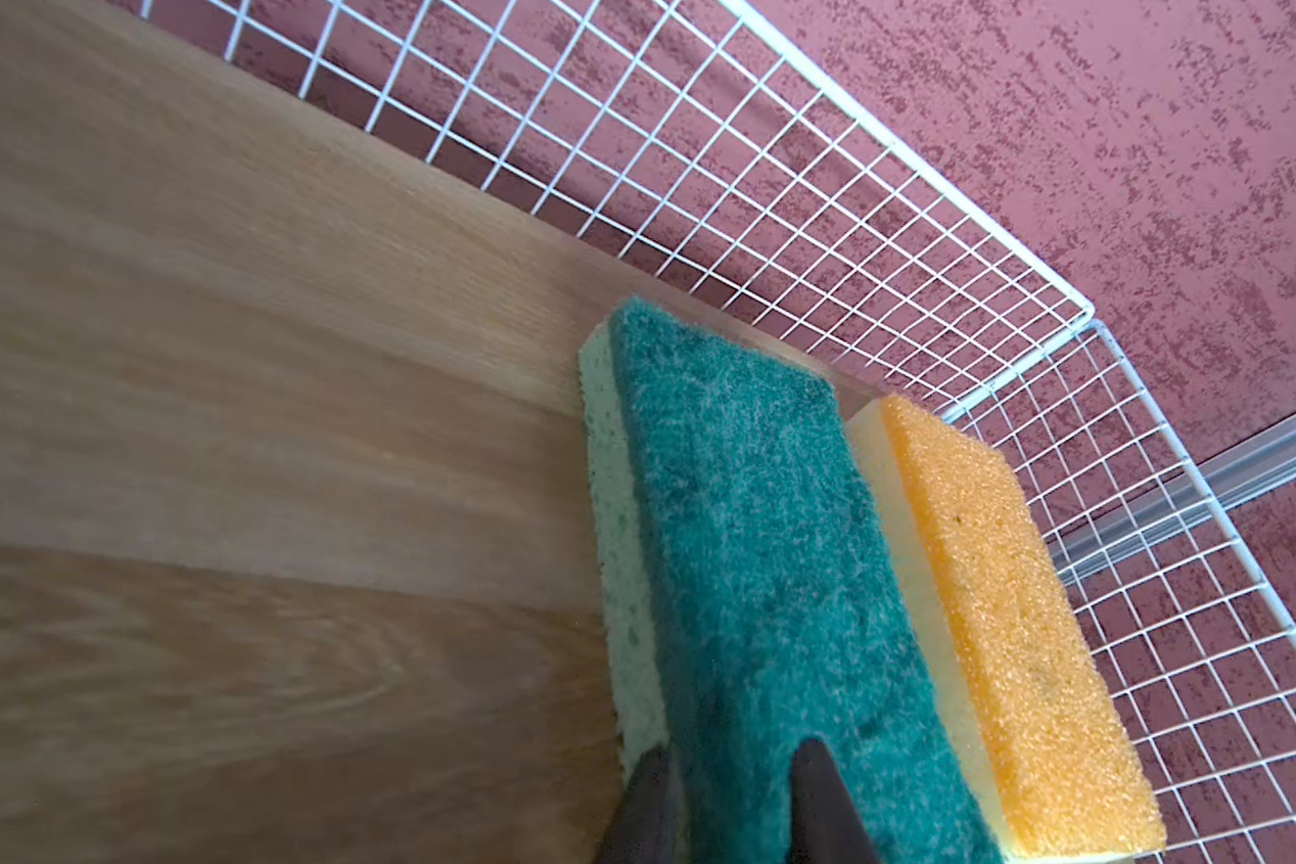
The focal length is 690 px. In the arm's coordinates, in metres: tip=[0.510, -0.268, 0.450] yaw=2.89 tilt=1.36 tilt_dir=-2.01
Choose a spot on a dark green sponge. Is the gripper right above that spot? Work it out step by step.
Dark green sponge: pixel (786, 653)
Where the gripper would land: (712, 794)
Gap right in the image ≈ 0.017 m
Gap up in the image ≈ 0.024 m
Image right, in the arm's axes = (cos(yaw), sin(yaw)) = (cos(2.89), sin(2.89)) = (-0.969, 0.249)
Image up, in the arm's axes = (-sin(yaw), cos(yaw)) = (-0.249, -0.969)
Move = gap right · image right + gap up · image up = 0.017 · (-0.969, 0.249) + 0.024 · (-0.249, -0.969) = (-0.022, -0.019) m
Goal = tip + move = (0.510, -0.268) + (-0.022, -0.019) = (0.488, -0.287) m
Length of the move = √((-0.022)² + (-0.019)²) = 0.029 m
Lined up (within 0.02 m)? 0.029 ≥ 0.02, so no
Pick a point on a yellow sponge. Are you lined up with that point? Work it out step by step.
Yellow sponge: pixel (1031, 721)
Where the gripper would land: (712, 794)
Gap right in the image ≈ 0.098 m
Gap up in the image ≈ 0.035 m
Image right, in the arm's axes = (cos(yaw), sin(yaw)) = (cos(2.89), sin(2.89)) = (-0.969, 0.249)
Image up, in the arm's axes = (-sin(yaw), cos(yaw)) = (-0.249, -0.969)
Move = gap right · image right + gap up · image up = 0.098 · (-0.969, 0.249) + 0.035 · (-0.249, -0.969) = (-0.104, -0.010) m
Goal = tip + move = (0.510, -0.268) + (-0.104, -0.010) = (0.406, -0.278) m
Length of the move = √((-0.104)² + (-0.010)²) = 0.104 m
Lined up (within 0.02 m)? 0.104 ≥ 0.02, so no
